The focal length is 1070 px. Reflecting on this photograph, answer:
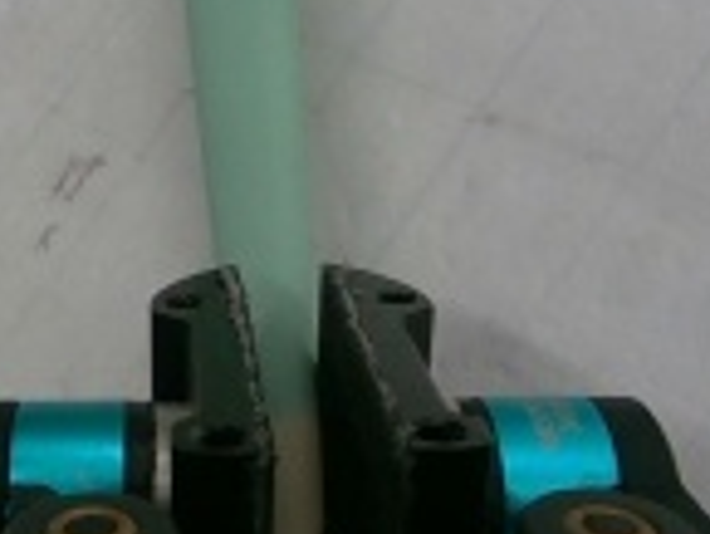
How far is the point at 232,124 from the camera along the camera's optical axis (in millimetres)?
120

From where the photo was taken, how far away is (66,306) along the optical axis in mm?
136

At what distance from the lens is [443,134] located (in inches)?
5.10

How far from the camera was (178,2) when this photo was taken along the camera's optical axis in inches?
6.06

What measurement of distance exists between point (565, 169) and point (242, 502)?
0.067 m

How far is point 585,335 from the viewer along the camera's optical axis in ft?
0.372

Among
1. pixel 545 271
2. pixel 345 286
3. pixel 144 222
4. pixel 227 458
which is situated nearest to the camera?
pixel 227 458

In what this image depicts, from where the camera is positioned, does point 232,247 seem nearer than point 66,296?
Yes

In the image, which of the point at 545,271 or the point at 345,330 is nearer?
the point at 345,330

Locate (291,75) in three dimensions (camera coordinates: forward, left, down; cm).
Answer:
(12.6, 0.8, -2.2)

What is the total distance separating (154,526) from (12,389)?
81 millimetres

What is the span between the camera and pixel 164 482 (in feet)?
0.233

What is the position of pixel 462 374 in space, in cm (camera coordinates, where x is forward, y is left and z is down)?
(11.6, -1.1, 1.2)

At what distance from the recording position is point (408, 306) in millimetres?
88

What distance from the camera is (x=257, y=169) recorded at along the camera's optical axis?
0.116m

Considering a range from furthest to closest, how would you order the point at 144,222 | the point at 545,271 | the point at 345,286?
1. the point at 144,222
2. the point at 545,271
3. the point at 345,286

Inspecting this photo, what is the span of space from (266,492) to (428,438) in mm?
11

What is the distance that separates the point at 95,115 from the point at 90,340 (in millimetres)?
36

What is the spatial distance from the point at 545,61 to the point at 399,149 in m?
0.019

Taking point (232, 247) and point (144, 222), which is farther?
point (144, 222)

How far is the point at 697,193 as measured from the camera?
117mm

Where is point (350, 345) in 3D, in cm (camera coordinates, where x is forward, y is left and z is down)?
(8.5, 0.1, 0.6)

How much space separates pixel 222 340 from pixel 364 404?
1.2 centimetres
